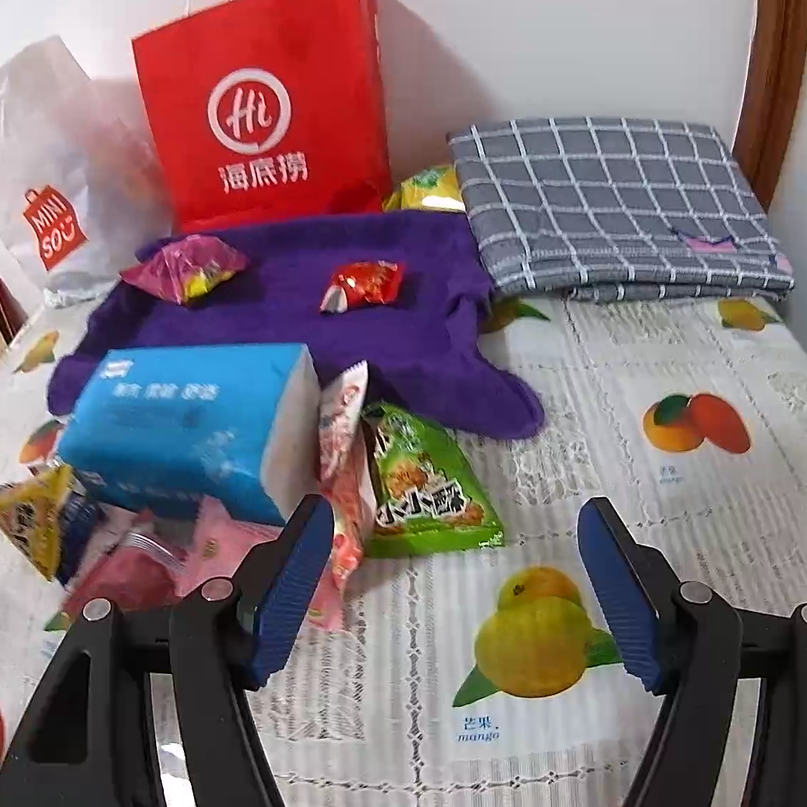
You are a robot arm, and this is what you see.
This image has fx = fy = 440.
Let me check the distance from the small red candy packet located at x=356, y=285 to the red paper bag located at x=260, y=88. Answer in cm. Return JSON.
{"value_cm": 20.9}
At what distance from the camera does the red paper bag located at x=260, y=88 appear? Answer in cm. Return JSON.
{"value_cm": 29.0}
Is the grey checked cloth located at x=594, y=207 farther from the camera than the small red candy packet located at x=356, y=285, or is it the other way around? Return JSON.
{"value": "grey checked cloth"}
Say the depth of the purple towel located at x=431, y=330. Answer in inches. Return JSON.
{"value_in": 12.0}
